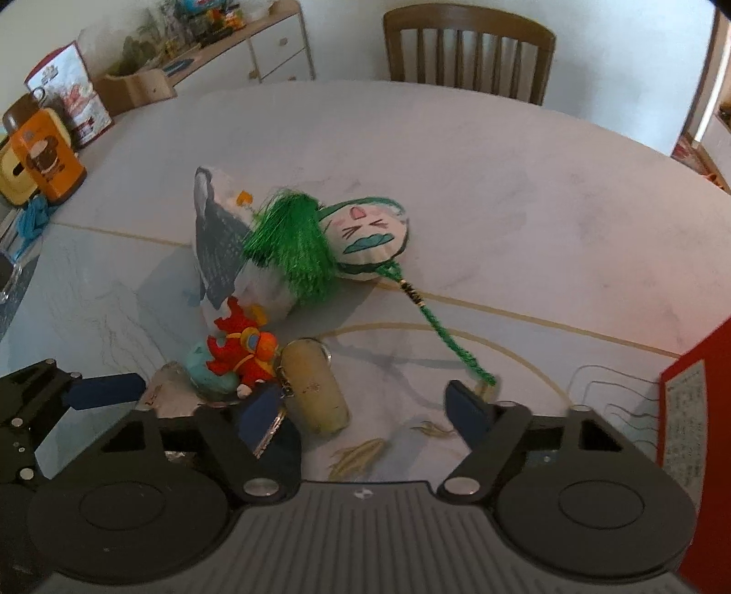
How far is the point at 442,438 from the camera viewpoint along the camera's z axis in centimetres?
16.1

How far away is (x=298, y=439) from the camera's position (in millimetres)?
168

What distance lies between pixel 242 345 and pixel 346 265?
6.8cm

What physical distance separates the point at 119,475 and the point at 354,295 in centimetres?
17.2

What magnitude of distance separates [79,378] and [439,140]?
13.42 inches

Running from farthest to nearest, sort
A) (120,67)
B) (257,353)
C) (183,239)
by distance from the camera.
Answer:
(120,67)
(183,239)
(257,353)

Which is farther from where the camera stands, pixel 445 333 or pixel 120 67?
pixel 120 67

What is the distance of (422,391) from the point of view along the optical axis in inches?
6.89

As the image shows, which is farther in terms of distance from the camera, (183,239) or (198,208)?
(183,239)

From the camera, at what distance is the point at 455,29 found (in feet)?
2.16

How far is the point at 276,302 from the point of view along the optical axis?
181 mm

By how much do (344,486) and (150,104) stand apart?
0.74 metres

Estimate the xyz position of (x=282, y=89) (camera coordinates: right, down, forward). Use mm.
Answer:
(-109, -295, 393)

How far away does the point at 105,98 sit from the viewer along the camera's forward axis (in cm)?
48.7

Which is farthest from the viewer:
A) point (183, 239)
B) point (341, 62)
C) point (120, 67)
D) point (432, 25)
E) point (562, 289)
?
point (341, 62)

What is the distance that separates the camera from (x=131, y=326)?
22.0 cm

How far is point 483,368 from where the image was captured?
177 mm

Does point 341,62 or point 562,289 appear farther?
point 341,62

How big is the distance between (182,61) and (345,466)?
0.85 m

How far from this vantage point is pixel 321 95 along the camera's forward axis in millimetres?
365

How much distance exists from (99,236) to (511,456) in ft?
1.33

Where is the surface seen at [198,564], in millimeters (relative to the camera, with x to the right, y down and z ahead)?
(-23, 36, 33)

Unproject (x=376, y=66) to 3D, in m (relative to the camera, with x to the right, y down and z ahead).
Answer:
(0.046, -0.772, 0.912)
